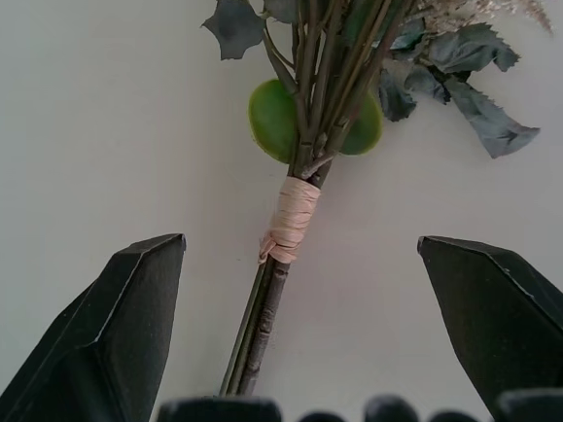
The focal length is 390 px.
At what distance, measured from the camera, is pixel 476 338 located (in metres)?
0.08

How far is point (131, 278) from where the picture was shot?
6.8cm

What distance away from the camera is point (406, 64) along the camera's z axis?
0.15 meters

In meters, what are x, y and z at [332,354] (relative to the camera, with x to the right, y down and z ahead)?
(0.018, 0.052, 0.140)

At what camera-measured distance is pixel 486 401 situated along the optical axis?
7.7 cm

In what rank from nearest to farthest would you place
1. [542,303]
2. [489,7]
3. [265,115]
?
[542,303], [265,115], [489,7]

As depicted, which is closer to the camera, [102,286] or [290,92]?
[102,286]

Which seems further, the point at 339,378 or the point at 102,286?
the point at 339,378

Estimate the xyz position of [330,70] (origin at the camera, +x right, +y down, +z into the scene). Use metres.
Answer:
(0.016, -0.046, 0.127)

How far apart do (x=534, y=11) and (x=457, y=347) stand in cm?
14.6

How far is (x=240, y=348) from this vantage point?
0.437 ft

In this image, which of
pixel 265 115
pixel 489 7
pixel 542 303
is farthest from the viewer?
pixel 489 7

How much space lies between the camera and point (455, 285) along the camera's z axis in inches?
3.43

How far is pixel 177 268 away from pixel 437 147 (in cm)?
11.1

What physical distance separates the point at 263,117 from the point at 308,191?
0.094 ft

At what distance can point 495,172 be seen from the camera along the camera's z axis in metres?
0.15

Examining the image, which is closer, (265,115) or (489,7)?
(265,115)

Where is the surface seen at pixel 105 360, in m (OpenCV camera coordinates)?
(-0.027, 0.023, 0.059)

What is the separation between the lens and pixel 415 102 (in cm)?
15.5

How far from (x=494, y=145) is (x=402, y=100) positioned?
1.56 inches

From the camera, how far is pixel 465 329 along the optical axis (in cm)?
8.4

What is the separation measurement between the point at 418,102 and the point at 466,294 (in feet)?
0.32

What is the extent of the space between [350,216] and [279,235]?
33 mm
